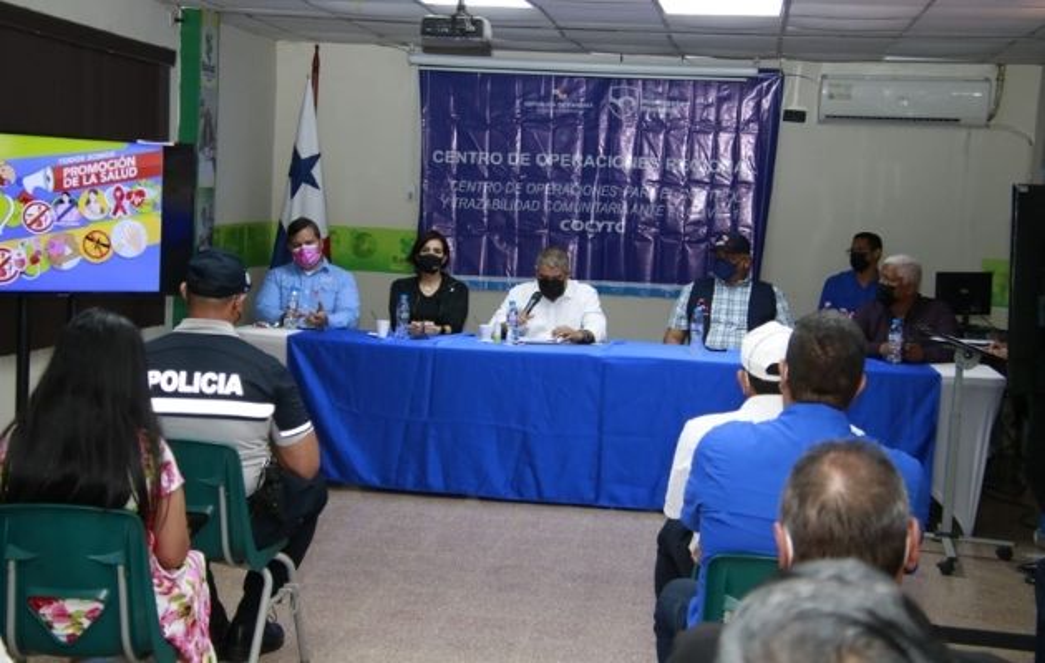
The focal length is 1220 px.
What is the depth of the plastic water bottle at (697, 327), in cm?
609.2
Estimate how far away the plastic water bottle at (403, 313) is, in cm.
617.6
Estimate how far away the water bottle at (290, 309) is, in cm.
628.9
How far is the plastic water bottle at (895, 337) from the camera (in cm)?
576.8
